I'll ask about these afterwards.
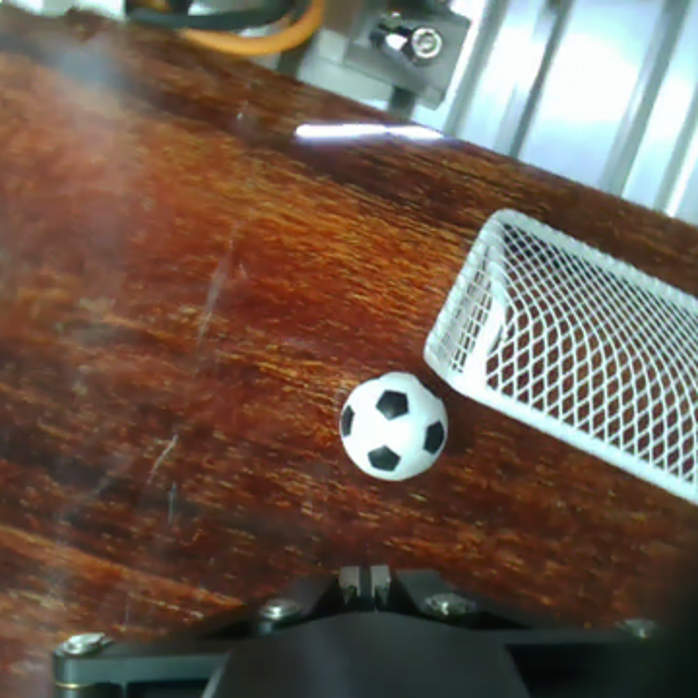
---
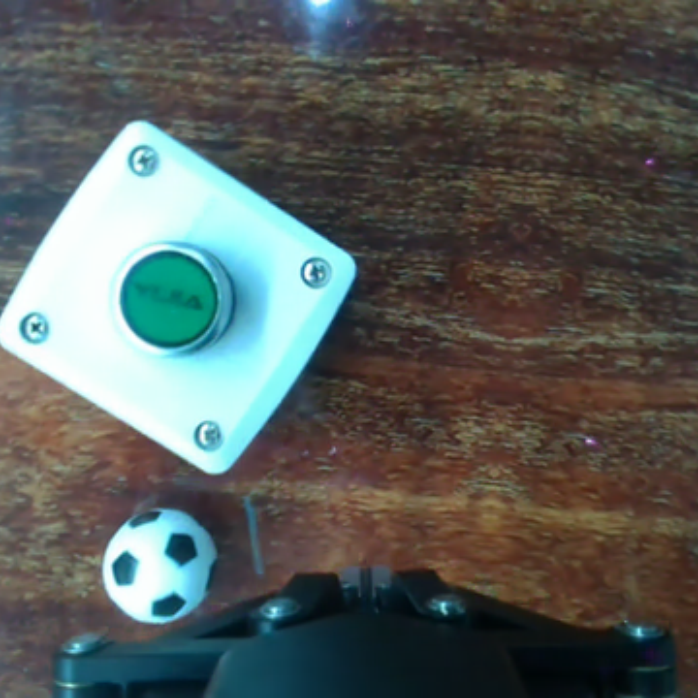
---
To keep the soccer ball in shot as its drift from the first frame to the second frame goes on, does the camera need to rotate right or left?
left
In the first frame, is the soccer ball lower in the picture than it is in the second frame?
no
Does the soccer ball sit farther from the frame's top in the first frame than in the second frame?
no
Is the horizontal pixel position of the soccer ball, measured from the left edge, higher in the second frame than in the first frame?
no
